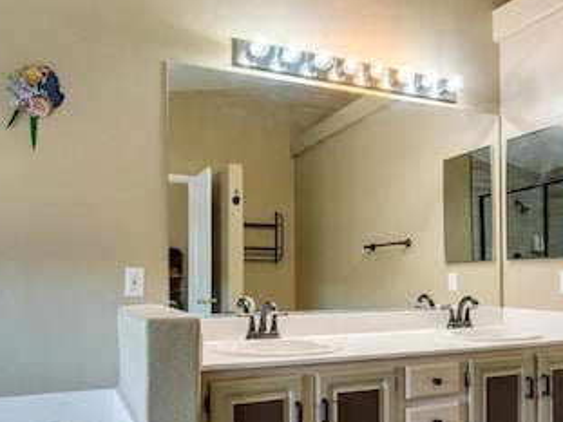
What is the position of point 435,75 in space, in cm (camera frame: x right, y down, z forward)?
(79, -68, 272)

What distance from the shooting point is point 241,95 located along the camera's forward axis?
91.7 inches

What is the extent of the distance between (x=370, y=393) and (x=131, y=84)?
4.82 ft

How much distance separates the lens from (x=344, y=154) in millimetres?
2579

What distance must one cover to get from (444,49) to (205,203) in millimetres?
1514

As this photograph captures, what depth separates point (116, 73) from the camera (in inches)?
79.6

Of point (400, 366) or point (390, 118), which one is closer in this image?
point (400, 366)

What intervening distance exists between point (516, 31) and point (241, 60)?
1503mm

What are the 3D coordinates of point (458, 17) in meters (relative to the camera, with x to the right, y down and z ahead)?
(0.93, -0.99, 2.80)

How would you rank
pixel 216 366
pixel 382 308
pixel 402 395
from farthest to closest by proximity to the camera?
pixel 382 308 → pixel 402 395 → pixel 216 366

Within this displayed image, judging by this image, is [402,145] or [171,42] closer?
[171,42]

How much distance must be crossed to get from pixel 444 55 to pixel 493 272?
1.16 meters

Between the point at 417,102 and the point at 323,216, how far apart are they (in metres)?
0.81

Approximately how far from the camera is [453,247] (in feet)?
8.89

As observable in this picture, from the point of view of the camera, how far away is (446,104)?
9.07 feet

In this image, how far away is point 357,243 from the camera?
8.35 feet

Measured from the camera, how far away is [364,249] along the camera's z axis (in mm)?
2548

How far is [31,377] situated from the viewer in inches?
69.3

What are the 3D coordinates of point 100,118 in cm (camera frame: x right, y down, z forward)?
(-67, -33, 197)

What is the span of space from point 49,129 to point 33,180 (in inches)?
7.5

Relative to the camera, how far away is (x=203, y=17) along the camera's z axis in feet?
7.22

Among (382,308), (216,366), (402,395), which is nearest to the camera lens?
(216,366)
